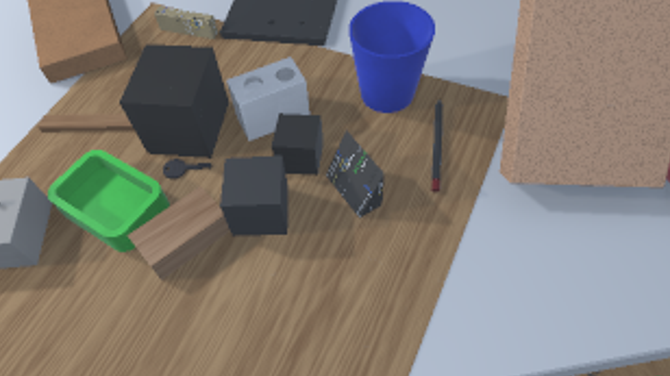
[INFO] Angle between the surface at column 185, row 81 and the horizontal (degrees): 1
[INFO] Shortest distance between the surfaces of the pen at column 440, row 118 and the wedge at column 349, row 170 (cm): 5
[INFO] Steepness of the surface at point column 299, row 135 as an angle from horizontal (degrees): 1
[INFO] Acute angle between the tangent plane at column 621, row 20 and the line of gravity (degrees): 41
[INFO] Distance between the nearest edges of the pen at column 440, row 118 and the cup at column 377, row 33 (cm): 2
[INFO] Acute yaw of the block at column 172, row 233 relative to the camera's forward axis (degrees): 52
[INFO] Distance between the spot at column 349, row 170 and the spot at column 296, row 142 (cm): 5
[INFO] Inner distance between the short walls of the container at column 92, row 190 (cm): 8
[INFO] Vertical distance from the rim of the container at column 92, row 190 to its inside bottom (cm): 2
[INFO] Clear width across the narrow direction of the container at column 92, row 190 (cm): 5
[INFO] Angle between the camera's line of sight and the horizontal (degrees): 55
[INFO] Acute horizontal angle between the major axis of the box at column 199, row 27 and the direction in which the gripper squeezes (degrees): 20
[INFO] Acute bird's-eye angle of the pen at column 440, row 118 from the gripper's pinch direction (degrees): 81
